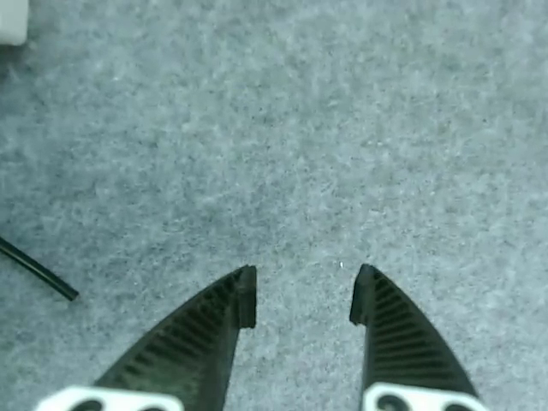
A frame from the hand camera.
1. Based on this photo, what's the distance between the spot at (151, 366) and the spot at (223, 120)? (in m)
A string stretched from the spot at (151, 366) to the spot at (223, 120) would measure 0.102 metres.
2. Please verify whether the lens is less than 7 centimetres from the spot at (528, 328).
no
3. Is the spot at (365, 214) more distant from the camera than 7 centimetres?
yes
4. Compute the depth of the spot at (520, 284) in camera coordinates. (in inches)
The spot at (520, 284) appears at a camera distance of 6.5 inches.
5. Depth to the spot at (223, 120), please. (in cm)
From where the picture was taken, the spot at (223, 120) is about 15.8 centimetres away.
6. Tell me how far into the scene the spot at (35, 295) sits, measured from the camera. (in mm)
In camera coordinates, the spot at (35, 295) has a depth of 162 millimetres.
